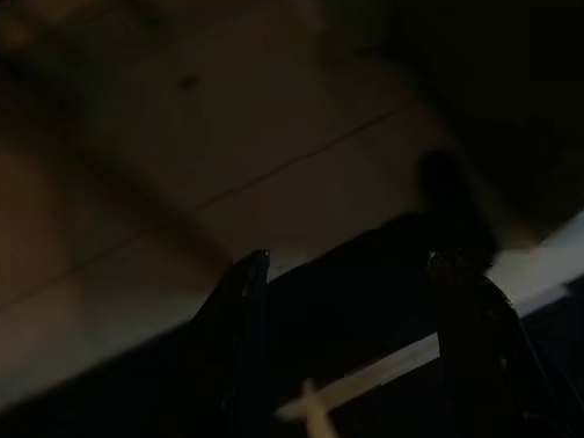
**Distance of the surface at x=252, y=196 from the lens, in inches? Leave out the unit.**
36.1

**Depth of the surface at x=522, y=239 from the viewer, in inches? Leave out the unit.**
30.9

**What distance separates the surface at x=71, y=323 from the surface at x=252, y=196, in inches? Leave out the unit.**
16.2

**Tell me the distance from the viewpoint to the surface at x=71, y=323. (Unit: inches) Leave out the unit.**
35.5

